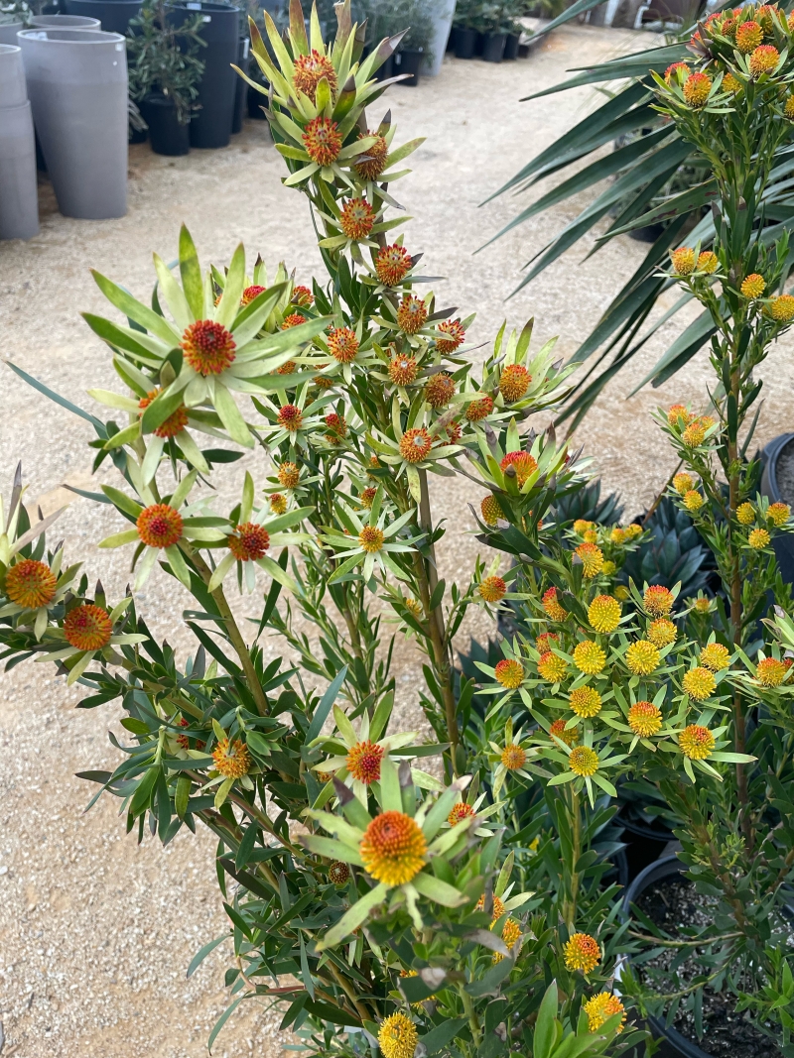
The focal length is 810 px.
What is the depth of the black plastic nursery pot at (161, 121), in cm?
399.6
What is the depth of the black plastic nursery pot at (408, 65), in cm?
564.5
